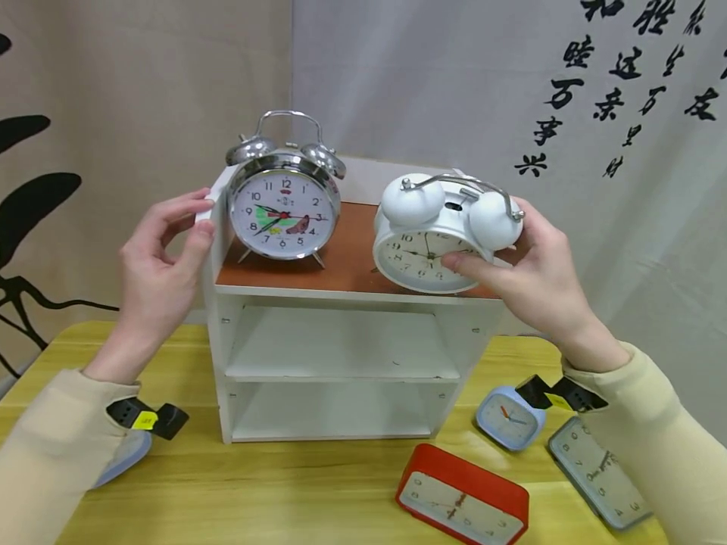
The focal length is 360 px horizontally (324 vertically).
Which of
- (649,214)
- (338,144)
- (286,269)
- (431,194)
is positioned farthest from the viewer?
(649,214)

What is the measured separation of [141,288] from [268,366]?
8.20 inches

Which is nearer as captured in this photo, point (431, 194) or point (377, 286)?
point (431, 194)

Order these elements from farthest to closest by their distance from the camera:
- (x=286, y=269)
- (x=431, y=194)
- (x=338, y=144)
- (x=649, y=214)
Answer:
1. (x=649, y=214)
2. (x=338, y=144)
3. (x=286, y=269)
4. (x=431, y=194)

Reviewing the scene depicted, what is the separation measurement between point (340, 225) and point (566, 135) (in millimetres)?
368

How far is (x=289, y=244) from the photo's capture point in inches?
14.31

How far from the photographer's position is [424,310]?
23.06 inches

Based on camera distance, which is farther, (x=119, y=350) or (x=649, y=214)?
(x=649, y=214)

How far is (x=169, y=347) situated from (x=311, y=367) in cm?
33.6

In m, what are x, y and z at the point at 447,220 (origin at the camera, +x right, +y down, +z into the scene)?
(0.063, -0.044, 0.275)

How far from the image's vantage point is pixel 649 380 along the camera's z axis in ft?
0.869

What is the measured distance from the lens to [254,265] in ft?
1.214

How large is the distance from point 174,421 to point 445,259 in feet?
0.908

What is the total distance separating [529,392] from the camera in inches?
13.12

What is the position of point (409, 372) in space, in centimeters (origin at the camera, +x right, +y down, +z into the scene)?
(6.1, 14.6, 48.0)

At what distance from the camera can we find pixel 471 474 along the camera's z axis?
0.428m

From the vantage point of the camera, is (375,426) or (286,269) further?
(375,426)

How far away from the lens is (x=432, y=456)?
453 mm

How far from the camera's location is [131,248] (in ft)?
0.934

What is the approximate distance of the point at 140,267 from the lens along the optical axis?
28.4cm

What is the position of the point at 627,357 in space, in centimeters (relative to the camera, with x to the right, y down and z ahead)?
(20.0, 7.1, 27.3)

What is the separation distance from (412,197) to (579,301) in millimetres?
153

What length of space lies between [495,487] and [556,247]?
1.088 feet
